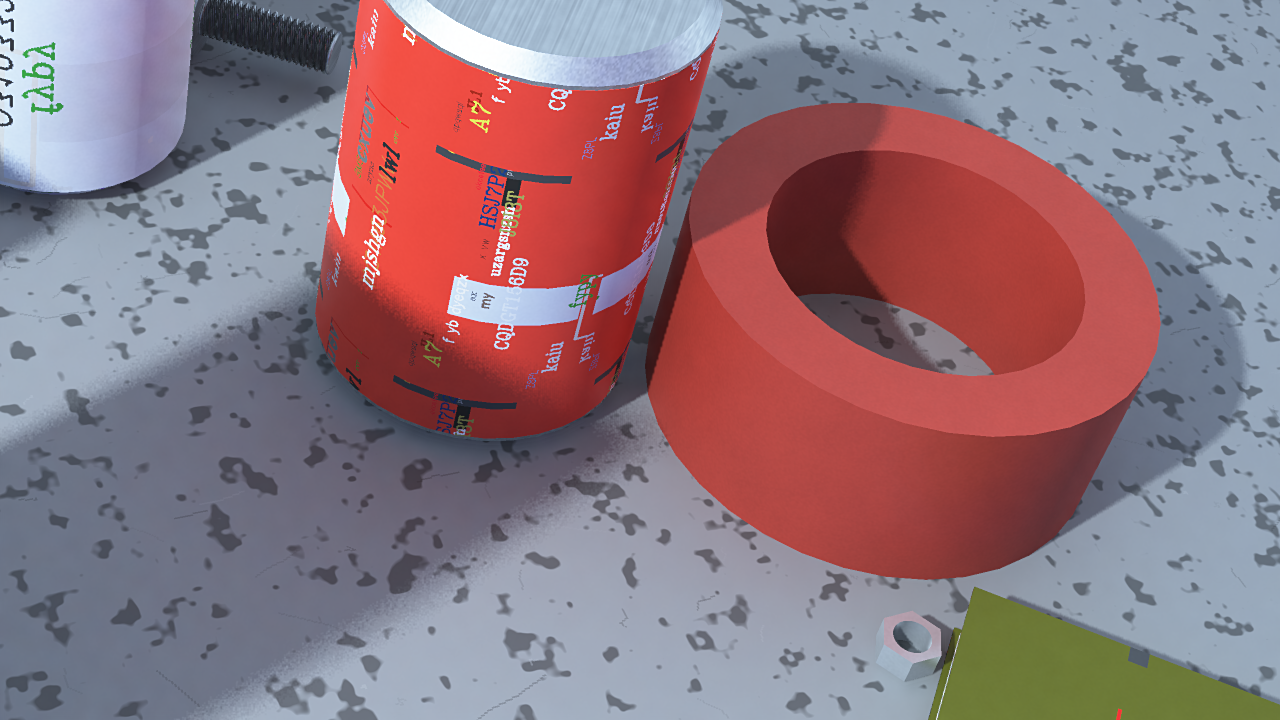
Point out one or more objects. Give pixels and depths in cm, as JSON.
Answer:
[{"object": "can", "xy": [503, 202], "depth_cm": 44.6}, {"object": "bolt", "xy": [265, 33], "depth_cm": 56.9}]

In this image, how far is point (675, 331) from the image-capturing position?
0.50 m

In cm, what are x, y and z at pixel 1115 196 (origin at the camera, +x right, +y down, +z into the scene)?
(13.4, -4.6, 61.9)

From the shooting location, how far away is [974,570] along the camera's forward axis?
1.647 ft

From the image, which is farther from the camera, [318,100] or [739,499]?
[318,100]

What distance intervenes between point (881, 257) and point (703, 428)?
85mm

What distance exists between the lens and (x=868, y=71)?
637 mm

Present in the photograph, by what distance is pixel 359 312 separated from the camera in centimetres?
48.4

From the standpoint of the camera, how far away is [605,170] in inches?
17.54

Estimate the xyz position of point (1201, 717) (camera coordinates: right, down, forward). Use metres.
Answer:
(0.119, 0.076, 0.467)

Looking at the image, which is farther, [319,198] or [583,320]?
[319,198]

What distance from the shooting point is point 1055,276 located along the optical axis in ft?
1.72

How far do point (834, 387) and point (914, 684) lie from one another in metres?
0.07

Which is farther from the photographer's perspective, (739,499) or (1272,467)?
(1272,467)

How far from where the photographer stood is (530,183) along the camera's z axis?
0.44 meters

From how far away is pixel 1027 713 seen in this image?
18.00 inches

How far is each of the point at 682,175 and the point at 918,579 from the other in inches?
5.55

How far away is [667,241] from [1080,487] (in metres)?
0.13
